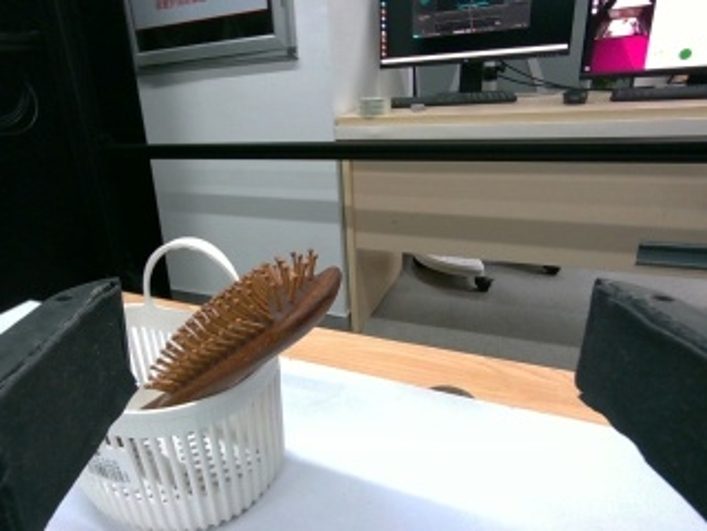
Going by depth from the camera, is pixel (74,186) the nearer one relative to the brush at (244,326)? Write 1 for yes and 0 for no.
0
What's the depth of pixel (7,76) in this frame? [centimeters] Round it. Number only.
128
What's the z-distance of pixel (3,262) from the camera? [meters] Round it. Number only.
1.34
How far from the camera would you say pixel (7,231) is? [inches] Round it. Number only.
53
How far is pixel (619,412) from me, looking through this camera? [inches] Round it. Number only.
3
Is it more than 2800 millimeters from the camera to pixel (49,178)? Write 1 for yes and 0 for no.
0
